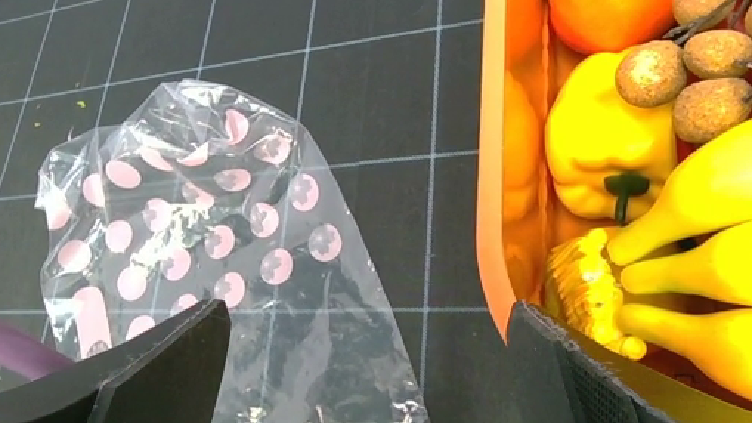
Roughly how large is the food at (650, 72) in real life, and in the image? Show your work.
Actual size ≈ 2.5 cm
Opposite edges: (640, 46), (662, 104)
Size in the image = √((662 - 640)² + (104 - 46)²) = 62 px
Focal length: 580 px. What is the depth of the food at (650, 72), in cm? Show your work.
Distance from the camera = focal length · actual size / size in the image = 580 · 2.5 / 62 = 23.4 cm
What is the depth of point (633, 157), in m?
0.263
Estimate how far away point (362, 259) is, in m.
0.391
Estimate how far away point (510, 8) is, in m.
0.227
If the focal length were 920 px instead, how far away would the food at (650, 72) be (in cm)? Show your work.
Distance from the camera = focal length · actual size / size in the image = 920 · 2.5 / 62 = 37.1 cm
